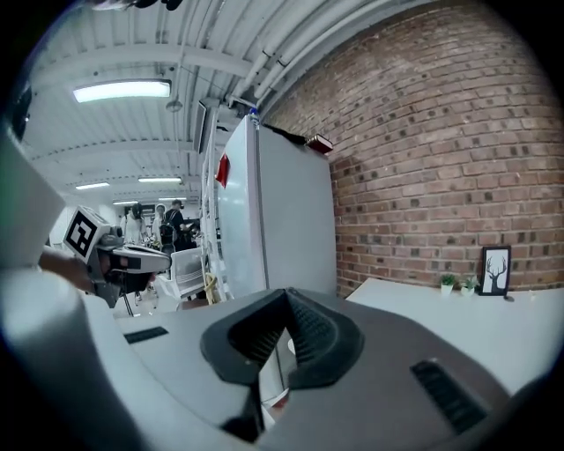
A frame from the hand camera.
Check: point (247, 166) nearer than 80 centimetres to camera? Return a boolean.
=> True
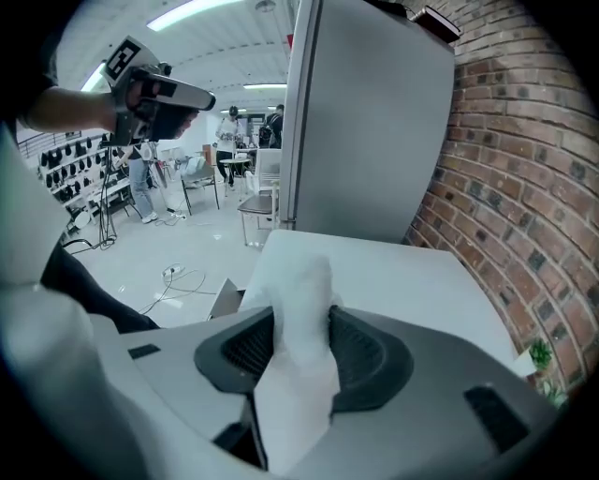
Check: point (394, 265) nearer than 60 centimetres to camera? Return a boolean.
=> True
